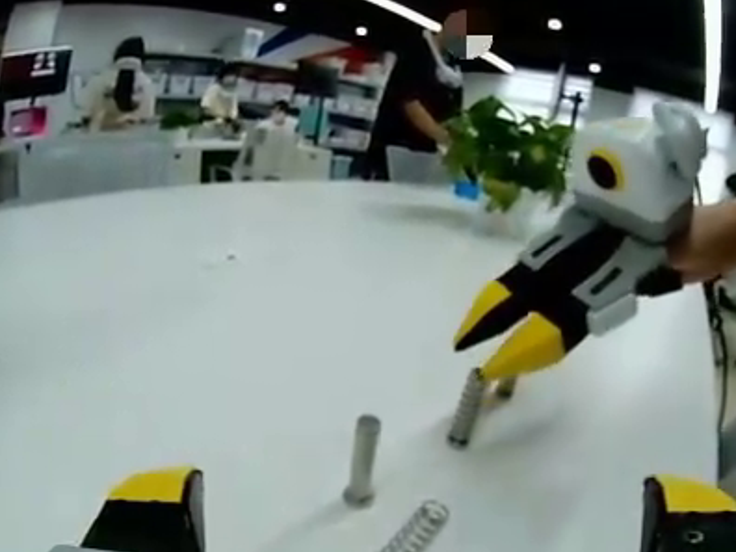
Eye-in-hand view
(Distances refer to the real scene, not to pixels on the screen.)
The spot at column 486, row 428 to the spot at column 603, row 229, how far?
Answer: ~16.2 cm
Could you estimate how far the spot at column 630, row 257 is from the camera?
Answer: ~19.4 cm
closer one? the spot at column 486, row 428 / the spot at column 603, row 229
Answer: the spot at column 603, row 229
Camera distance of the spot at column 268, row 184?
Answer: ~112.2 cm
Out of the spot at column 502, row 292 and the spot at column 138, row 93, which one is the farther away?
Answer: the spot at column 138, row 93
Please report the distance between the lens and the spot at column 608, row 454.
Answer: ~23.0 cm
